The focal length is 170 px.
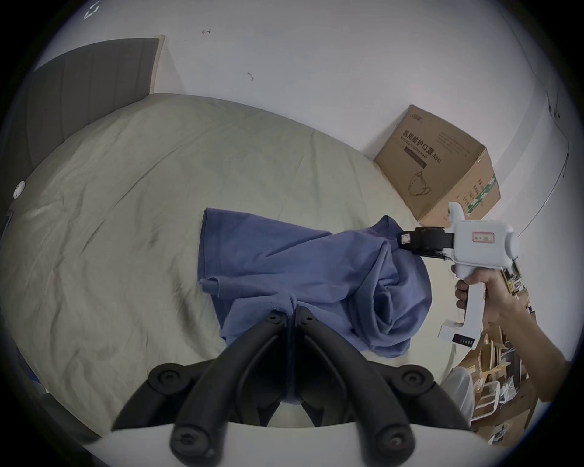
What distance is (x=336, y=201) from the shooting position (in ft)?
1.345

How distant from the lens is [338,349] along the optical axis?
63 mm

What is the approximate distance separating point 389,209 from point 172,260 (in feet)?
2.077

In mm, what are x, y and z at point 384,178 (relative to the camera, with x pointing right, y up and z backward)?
(503, 305, -831)

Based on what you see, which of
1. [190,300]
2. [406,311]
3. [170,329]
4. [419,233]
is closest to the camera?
[170,329]

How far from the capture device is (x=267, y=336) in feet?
0.249

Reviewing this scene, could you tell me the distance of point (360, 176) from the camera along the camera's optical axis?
63.1 centimetres

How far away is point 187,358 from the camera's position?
0.123 meters

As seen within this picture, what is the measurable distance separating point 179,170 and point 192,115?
0.373 metres

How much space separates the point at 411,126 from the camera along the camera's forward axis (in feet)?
2.448

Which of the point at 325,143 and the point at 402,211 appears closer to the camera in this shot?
the point at 402,211

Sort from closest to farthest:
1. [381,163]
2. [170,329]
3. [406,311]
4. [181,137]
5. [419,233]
[170,329], [406,311], [419,233], [181,137], [381,163]

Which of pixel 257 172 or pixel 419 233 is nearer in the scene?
pixel 419 233

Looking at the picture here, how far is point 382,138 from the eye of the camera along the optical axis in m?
0.941

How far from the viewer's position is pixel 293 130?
67.2 cm

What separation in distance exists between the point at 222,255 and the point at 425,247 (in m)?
0.328

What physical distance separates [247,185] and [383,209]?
437mm

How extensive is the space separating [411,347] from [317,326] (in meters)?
0.314

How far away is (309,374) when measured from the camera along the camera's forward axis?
71 mm

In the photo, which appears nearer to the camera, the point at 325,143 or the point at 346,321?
the point at 346,321

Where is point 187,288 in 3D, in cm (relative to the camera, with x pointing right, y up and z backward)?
(-11.9, -6.1, -16.7)

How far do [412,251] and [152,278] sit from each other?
0.405 meters

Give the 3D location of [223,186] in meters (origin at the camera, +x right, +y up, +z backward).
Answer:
(-0.124, 0.086, -0.287)
